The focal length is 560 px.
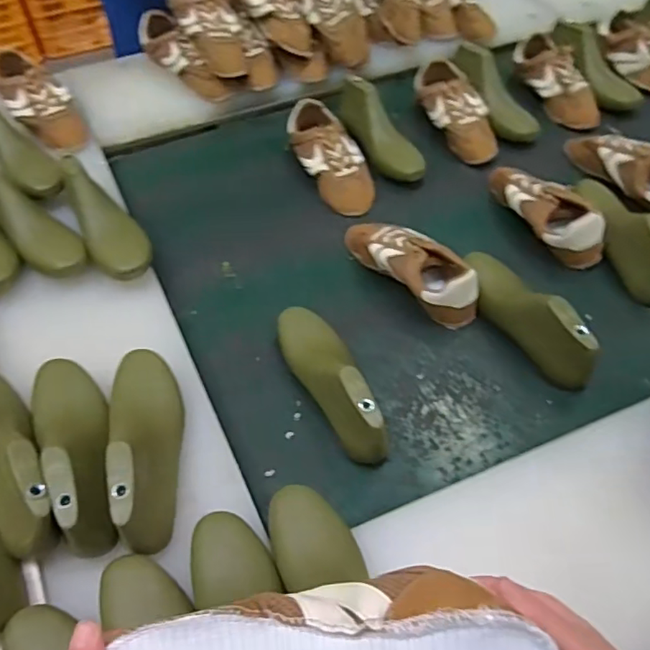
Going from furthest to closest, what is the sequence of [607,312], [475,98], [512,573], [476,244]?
[475,98], [476,244], [607,312], [512,573]

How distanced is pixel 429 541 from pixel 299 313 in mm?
352

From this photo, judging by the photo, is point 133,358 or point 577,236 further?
point 577,236

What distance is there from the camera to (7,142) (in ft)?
3.12

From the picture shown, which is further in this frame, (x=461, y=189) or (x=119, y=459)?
(x=461, y=189)

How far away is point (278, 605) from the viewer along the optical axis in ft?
0.95

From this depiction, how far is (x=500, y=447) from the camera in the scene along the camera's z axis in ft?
2.28

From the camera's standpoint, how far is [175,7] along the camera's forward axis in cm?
116.3

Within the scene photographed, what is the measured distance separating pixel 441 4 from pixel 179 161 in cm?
64.4

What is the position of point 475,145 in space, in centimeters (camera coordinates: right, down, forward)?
(26.4, -30.1, 106.8)

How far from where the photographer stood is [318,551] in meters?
0.52

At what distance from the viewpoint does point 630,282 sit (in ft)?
2.87

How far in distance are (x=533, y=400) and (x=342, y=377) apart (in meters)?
0.27

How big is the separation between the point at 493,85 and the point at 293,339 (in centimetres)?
69.3

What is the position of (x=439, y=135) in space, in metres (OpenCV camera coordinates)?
(0.212, -0.339, 1.140)

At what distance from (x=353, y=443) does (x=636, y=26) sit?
3.651 ft

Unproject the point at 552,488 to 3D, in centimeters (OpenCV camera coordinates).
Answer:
(24.9, 18.4, 59.6)

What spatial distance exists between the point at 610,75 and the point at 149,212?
940mm

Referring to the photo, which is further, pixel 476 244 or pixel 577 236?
pixel 476 244

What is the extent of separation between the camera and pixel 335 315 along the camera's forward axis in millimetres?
851

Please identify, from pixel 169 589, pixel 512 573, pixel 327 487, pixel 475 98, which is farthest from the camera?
pixel 475 98

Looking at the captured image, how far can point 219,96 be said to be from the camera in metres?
1.13

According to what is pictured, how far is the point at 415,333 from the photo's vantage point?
2.701 feet
